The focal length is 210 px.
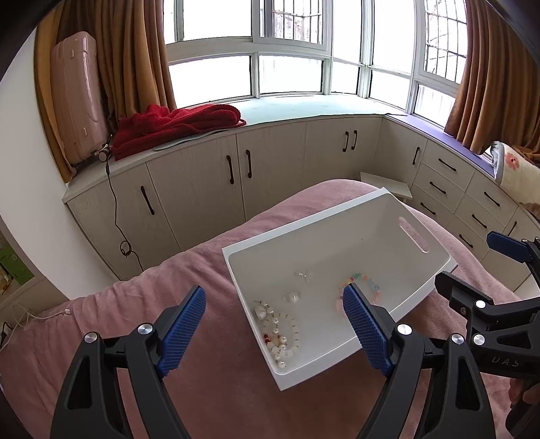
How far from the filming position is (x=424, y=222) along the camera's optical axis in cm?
37.6

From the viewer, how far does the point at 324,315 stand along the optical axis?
28.2 cm

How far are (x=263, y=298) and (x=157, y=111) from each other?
83.1cm

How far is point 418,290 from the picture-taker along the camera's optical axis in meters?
0.193

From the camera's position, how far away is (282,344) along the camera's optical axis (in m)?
0.252

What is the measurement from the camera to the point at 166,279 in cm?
34.2

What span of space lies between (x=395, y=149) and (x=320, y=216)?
1.264 metres

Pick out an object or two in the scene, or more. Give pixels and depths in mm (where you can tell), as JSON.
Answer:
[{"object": "pink suitcase", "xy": [78, 96]}, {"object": "pink bedspread", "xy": [100, 324]}, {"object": "white plastic bin", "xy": [420, 236], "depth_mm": 272}, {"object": "pearl-and-red bead bracelet", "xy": [281, 333]}, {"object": "red blanket", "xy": [175, 124], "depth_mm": 666}, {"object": "colourful bead bracelet", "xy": [364, 283]}]

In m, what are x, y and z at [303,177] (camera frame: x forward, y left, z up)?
(1.087, -0.175, 0.224)

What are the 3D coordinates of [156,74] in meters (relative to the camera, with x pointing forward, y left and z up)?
(0.751, 0.574, 0.747)

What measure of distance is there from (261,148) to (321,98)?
0.885 metres

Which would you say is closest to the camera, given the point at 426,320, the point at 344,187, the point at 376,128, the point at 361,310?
the point at 361,310

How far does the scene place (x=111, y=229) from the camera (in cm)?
64.5

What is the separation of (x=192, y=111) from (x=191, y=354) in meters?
0.851

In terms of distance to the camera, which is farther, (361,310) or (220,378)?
(220,378)

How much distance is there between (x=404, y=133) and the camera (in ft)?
3.484

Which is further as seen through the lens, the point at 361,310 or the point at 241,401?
the point at 241,401

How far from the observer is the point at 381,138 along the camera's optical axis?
1.231 m
